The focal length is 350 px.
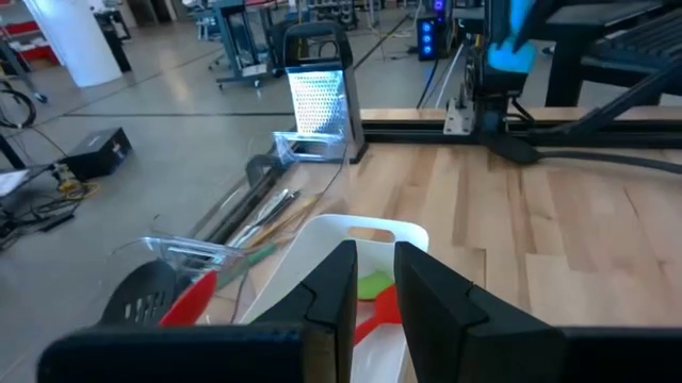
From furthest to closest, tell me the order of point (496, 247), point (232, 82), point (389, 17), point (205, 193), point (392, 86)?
point (389, 17) → point (232, 82) → point (392, 86) → point (205, 193) → point (496, 247)

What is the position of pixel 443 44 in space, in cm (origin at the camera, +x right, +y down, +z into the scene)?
(118.3, -179.0, 407.4)

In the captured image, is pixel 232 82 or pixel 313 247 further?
pixel 232 82

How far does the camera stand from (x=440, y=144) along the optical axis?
663 millimetres

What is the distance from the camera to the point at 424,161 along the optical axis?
2.046 feet

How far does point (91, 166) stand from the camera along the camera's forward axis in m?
2.731

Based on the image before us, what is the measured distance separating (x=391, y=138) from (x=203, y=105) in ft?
12.147

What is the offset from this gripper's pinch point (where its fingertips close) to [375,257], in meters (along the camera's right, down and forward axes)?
(0.027, 0.054, 0.292)

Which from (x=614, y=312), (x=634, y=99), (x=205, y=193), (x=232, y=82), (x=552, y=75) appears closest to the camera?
(x=614, y=312)

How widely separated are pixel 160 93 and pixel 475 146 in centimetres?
486.6

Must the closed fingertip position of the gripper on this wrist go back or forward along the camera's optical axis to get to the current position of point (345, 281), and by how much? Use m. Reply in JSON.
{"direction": "back", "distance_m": 0.032}

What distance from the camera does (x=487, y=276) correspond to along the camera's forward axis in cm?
39.4

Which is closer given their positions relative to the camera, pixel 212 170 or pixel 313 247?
pixel 313 247

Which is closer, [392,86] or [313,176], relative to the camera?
[313,176]

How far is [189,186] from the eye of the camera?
244.2cm

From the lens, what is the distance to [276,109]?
3.472 meters

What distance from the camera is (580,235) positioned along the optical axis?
422 mm

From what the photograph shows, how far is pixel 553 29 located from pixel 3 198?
3.336m

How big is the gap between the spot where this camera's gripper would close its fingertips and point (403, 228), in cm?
26.5

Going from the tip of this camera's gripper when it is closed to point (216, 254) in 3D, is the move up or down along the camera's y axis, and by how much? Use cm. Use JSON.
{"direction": "down", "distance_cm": 4.0}

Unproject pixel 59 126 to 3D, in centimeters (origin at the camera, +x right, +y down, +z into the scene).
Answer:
(-330.5, -79.9, 395.8)

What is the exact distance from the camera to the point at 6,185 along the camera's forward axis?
2485 mm

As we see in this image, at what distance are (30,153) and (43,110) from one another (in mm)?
2098

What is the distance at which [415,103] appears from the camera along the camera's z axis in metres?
3.118

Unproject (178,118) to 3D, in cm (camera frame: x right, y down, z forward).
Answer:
(-175.2, -80.8, 363.3)

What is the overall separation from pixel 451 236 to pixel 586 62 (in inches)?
24.70

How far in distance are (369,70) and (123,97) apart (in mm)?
3314
